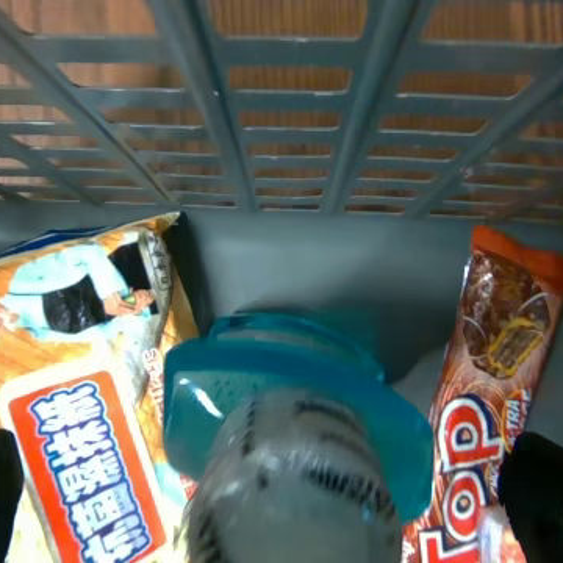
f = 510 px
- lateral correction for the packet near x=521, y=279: Right
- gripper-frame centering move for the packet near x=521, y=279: Right 117 millimetres; down 25 millimetres
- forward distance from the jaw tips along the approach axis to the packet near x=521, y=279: 131 millimetres
